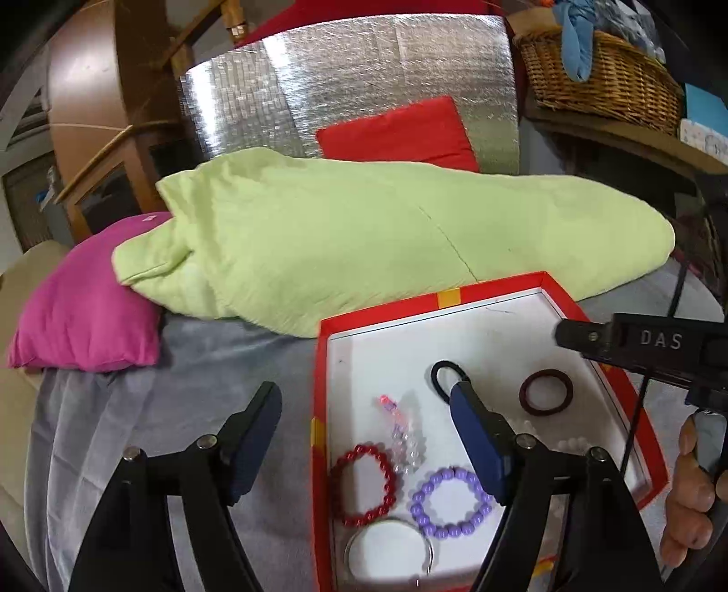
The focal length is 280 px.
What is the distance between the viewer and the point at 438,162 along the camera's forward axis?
0.63 meters

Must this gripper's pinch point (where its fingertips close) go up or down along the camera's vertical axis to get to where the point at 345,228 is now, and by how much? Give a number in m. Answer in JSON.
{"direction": "up", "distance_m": 0.116}

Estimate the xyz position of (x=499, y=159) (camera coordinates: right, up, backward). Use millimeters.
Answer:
(427, 480, -704)

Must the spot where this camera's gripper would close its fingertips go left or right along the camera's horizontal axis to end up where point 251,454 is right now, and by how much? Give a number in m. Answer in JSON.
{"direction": "left", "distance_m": 0.036}

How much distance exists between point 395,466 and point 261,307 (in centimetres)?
19.8

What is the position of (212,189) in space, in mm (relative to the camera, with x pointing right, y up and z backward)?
(-197, 161, -301)

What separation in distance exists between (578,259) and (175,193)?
512 mm

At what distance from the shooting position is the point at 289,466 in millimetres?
211

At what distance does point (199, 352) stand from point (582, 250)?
535mm

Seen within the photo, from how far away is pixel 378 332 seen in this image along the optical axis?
30.1 cm

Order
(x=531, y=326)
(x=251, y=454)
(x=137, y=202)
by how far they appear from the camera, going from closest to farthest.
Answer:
1. (x=251, y=454)
2. (x=531, y=326)
3. (x=137, y=202)

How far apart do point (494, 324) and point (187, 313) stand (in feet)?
1.20

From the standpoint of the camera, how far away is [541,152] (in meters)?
0.72

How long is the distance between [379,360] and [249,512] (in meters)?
0.19

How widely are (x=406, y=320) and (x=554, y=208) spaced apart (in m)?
0.24

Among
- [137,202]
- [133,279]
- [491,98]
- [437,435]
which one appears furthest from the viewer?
[491,98]

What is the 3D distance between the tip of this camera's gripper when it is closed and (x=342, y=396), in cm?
13.2

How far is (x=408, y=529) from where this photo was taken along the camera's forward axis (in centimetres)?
15.3

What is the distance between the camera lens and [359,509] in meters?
0.17

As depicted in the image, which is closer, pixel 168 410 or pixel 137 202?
pixel 168 410

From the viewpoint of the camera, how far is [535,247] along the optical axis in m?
0.27

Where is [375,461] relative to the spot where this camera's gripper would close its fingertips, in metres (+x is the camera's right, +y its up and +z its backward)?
(0.009, -0.084, -0.070)

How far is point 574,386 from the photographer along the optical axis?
192mm

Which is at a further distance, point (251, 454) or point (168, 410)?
point (168, 410)

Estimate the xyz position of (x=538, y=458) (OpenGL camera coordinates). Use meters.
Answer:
(0.051, -0.042, -0.061)

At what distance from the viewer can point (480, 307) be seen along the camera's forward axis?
0.29 m
